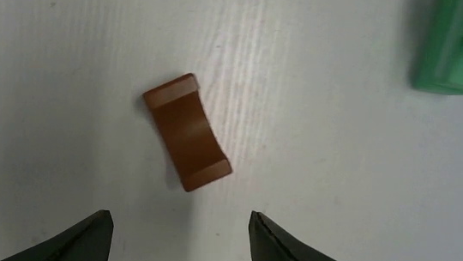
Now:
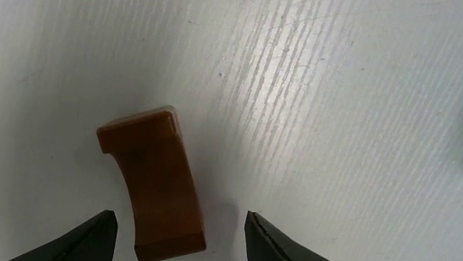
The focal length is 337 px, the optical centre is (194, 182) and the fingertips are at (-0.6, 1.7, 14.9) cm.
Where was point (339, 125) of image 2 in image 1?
[310, 71]
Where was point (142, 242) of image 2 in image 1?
[183, 174]
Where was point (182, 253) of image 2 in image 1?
[214, 179]
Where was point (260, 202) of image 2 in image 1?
[263, 138]
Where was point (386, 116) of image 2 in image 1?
[343, 58]
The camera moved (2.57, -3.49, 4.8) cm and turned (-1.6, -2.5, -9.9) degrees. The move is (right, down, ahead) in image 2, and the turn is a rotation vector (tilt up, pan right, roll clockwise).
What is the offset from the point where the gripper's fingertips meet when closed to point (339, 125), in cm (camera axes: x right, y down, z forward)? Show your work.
Same point in image 1: (310, 71)
Lens distortion: small
With the camera's turn undone = (310, 71) rotated by (1.6, 2.5, 9.9) degrees = (347, 82)
Shift in y = 82 - 125 = -43 px
Pixels from centre = 82 - 182 = -100 px
Depth = (focal length * move down - pixels from centre * move ahead) / shift = (337 * (-3.49) - (-100) * 4.8) / (-43) = (-1176.13 - (-480)) / (-43) = -696.13 / (-43) = 16.2 cm
Right of the camera = (x - centre x) * depth / focal length = (339 - 194) * 16.2 / 337 = 7.0 cm
Down from the camera = (y - centre y) * depth / focal length = (125 - 182) * 16.2 / 337 = -2.7 cm
From the fingertips = (right, down, depth) - fingertips = (7.0, -2.7, 16.2) - (-0.6, 1.7, 14.9) = (7.6, -4.4, 1.3) cm
Between the fingers? no
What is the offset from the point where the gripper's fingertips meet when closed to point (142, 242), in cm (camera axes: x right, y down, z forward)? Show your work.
Same point in image 1: (183, 174)
Lens distortion: small
With the camera's turn undone = (183, 174) rotated by (1.6, 2.5, 9.9) degrees = (200, 164)
Shift in y = 164 - 242 = -78 px
Pixels from centre = 164 - 182 = -18 px
Depth = (focal length * move down - pixels from centre * move ahead) / shift = (337 * (-3.49) - (-18) * 4.8) / (-78) = (-1176.13 - (-86.4)) / (-78) = -1089.73 / (-78) = 14.0 cm
Right of the camera = (x - centre x) * depth / focal length = (142 - 194) * 14.0 / 337 = -2.2 cm
Down from the camera = (y - centre y) * depth / focal length = (242 - 182) * 14.0 / 337 = 2.5 cm
From the fingertips = (right, down, depth) - fingertips = (-2.2, 2.5, 14.0) - (-0.6, 1.7, 14.9) = (-1.6, 0.8, -0.9) cm
Between the fingers? yes
